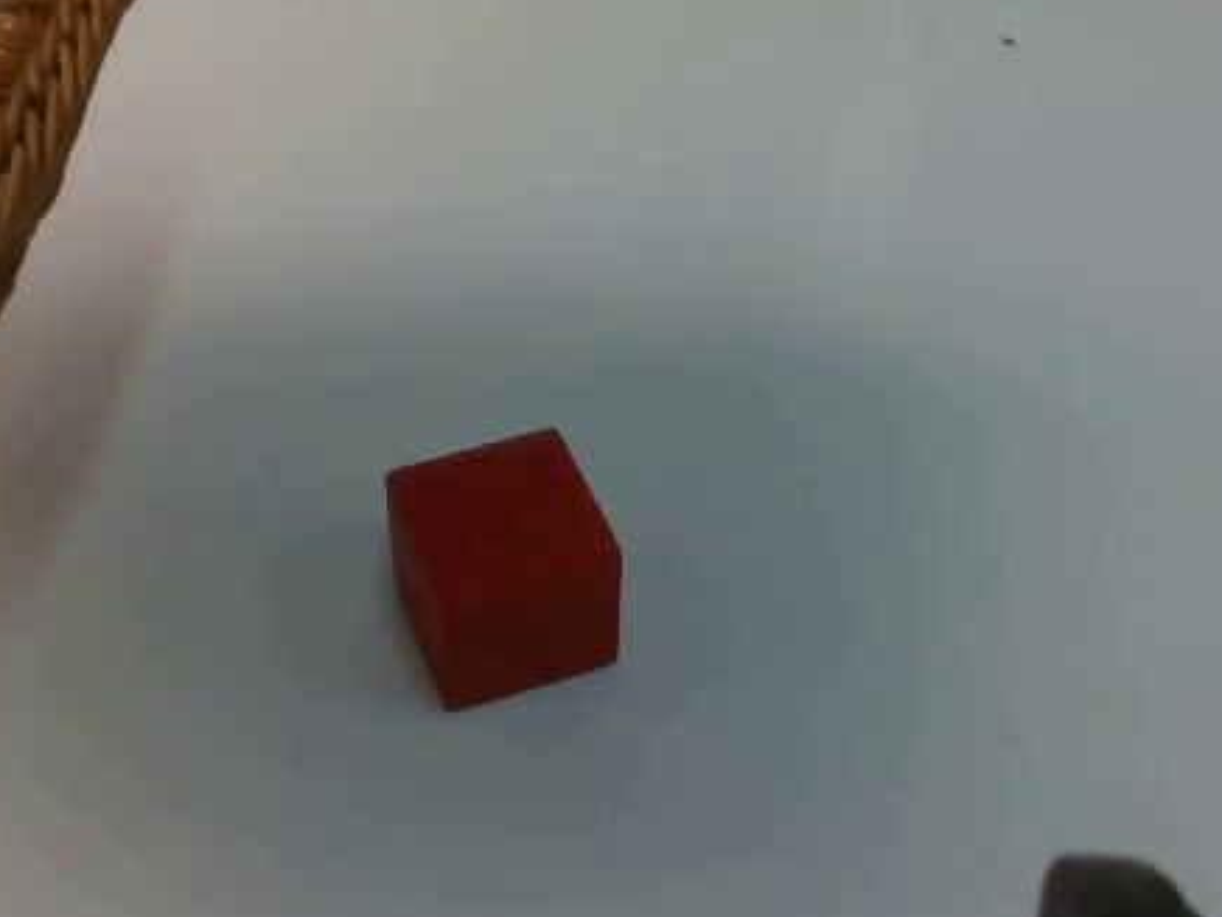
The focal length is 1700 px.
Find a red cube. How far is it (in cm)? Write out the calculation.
Pixel: (503, 562)
Endpoints: (470, 450), (543, 686)
Size in the image = √((543 − 470)² + (686 − 450)²) = 247 px
Actual size ≈ 6.7 cm
Depth = focal length × actual size ÷ size in the image = 1700 × 6.7 ÷ 247 = 46.1 cm
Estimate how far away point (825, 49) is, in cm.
67.4
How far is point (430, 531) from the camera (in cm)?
43.9
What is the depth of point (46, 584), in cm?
49.2
